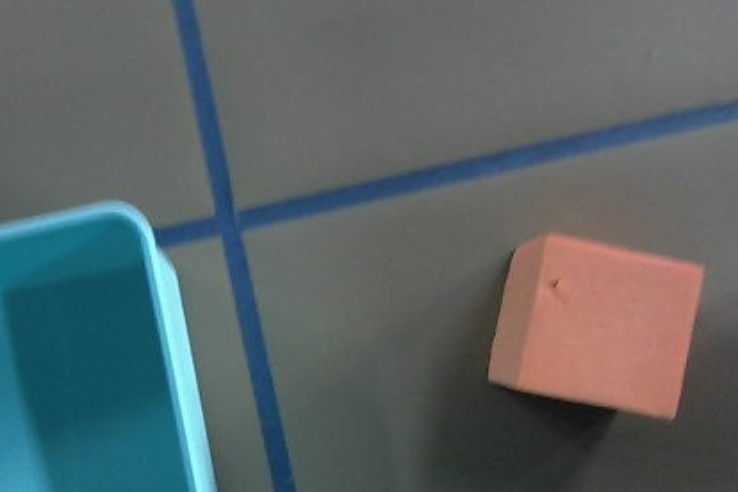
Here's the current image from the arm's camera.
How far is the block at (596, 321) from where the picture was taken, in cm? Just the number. 32.8
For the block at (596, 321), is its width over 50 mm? Yes
